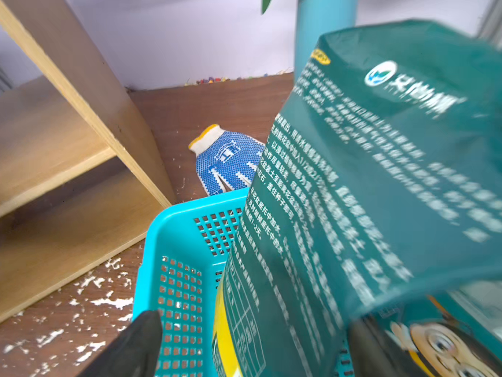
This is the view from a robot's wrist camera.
**From the wrist camera's view, which side of the blue vase at (327, 3) faces toward the gripper: right or left?
(A) right
(B) left**
B

**In normalised coordinates running from -1 at the left edge to +1 at the right edge, is the blue vase at (327, 3)'s horizontal coordinate positive or negative?
(A) negative
(B) positive**
B

**Would the blue vase at (327, 3) need a longer hook than the blue glove at (227, 152) to pull it in to the camera?
(A) no
(B) yes**
A

**To get farther from the blue glove at (227, 152), which way should the gripper slide sideways in the camera's view, right or left?
(A) right
(B) left**
A

